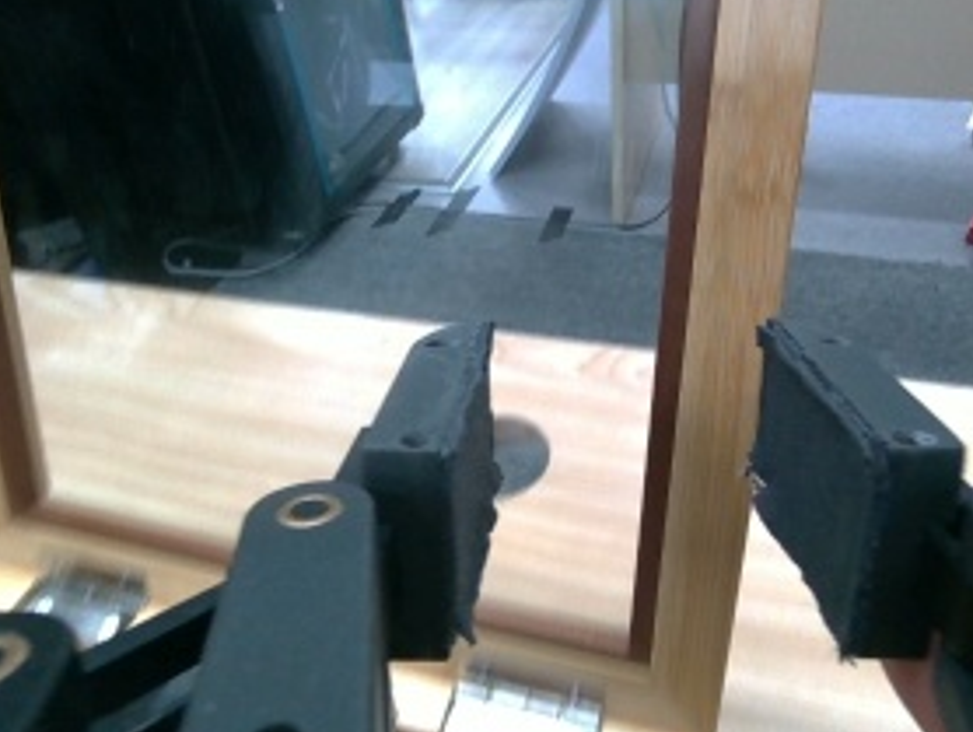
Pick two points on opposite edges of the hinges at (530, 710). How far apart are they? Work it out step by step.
Physical size: about 3.8 cm
Opposite edges: (449, 710), (600, 710)
Apparent size = 600 - 449 = 151 px
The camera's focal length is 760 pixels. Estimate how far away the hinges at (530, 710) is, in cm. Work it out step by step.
Distance = focal length * physical size / apparent size = 760 * 3.8 / 151 = 19.1 cm
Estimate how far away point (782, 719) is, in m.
0.256
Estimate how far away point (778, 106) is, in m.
0.142
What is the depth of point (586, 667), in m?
0.188
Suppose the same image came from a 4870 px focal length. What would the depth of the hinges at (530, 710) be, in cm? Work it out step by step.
Distance = focal length * physical size / apparent size = 4870 * 3.8 / 151 = 122.6 cm
